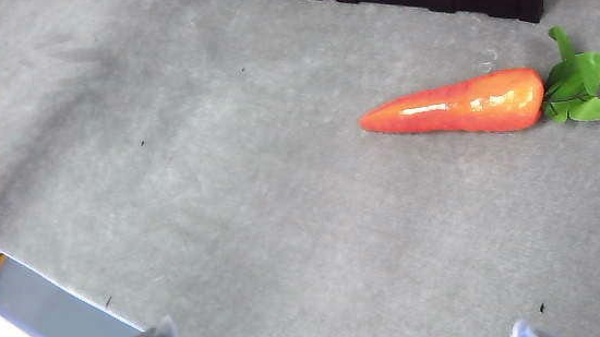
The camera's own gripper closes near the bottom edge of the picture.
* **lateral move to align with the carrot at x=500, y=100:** Right 0.107 m.
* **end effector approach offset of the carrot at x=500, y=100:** 0.241 m.
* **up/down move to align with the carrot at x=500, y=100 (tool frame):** Up 0.039 m.
